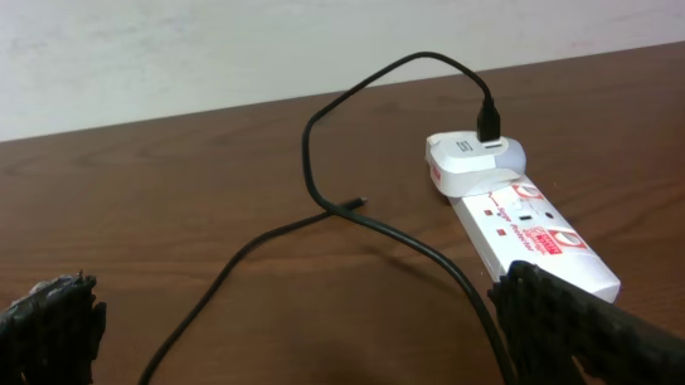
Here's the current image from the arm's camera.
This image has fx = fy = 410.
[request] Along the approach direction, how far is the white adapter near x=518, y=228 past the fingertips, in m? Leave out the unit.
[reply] 0.170
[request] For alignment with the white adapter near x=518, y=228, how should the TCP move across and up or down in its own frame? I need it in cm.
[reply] 16.3 to the right, 9.2 down
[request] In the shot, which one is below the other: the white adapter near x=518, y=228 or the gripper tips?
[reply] the gripper tips
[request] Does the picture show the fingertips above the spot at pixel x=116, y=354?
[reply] yes
